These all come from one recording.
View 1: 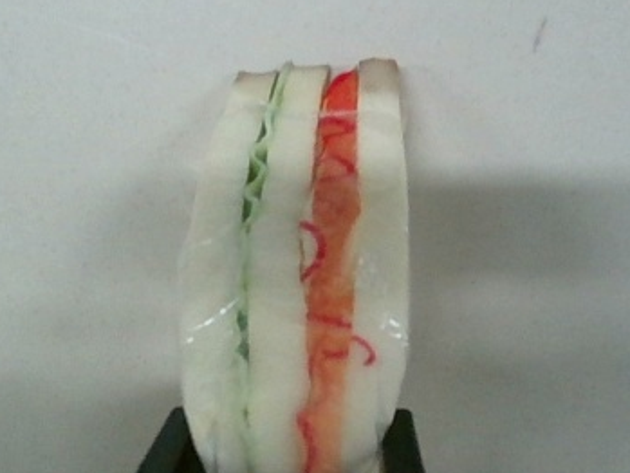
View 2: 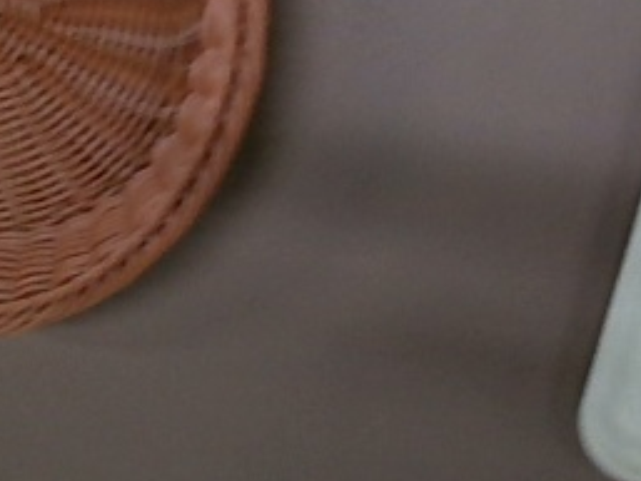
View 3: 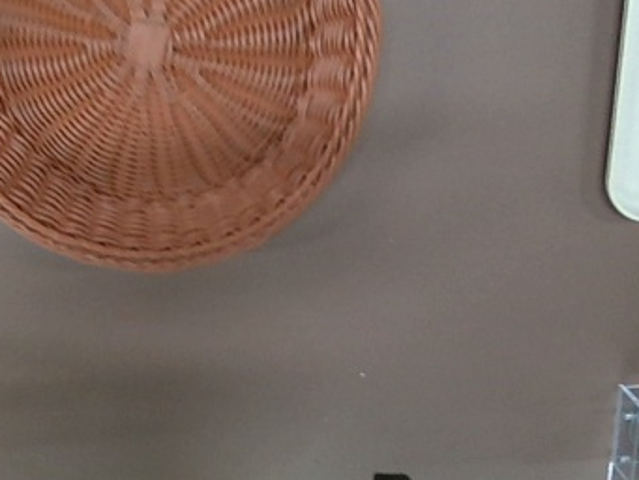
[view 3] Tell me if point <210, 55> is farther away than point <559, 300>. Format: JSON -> {"answer": false}
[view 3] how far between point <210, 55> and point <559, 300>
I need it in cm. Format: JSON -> {"answer_cm": 32.1}
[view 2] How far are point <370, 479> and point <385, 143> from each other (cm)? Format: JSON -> {"answer_cm": 16.8}
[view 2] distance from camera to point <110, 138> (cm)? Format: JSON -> {"answer_cm": 44.5}
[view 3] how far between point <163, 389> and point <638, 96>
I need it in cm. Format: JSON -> {"answer_cm": 40.9}
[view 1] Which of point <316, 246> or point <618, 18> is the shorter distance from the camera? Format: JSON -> {"answer": "point <316, 246>"}
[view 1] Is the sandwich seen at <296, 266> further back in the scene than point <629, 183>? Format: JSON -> {"answer": false}
